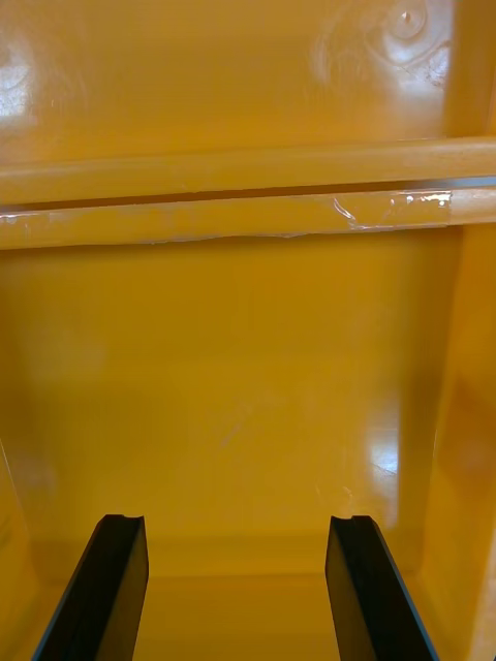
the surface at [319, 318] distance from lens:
24.9 centimeters.
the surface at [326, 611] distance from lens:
29.3 centimeters.
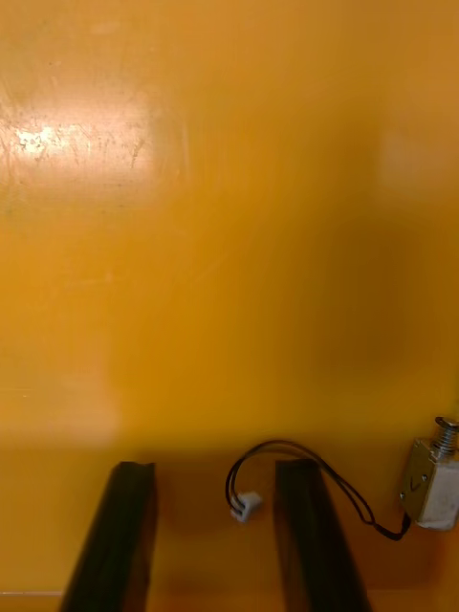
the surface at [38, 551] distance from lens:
11.0 centimeters.
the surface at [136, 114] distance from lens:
8.3 centimeters.
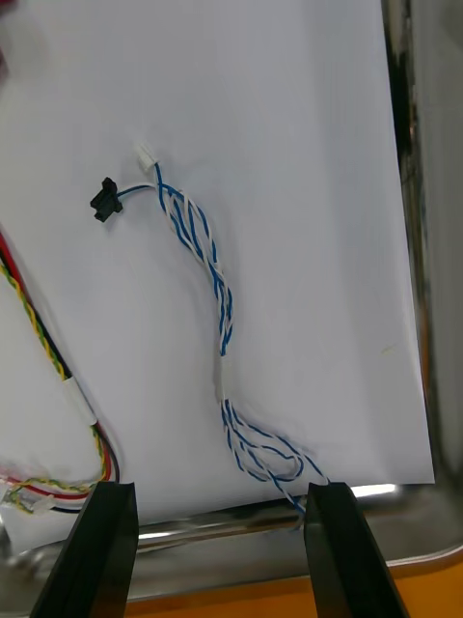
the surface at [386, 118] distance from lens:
12.4 centimeters.
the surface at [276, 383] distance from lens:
16.0 centimeters.
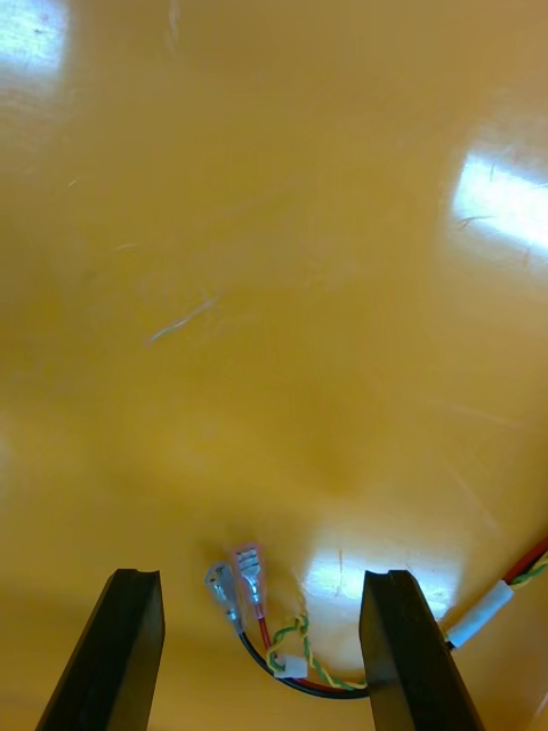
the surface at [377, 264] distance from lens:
10.7 centimeters.
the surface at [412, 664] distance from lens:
7.7 centimeters.
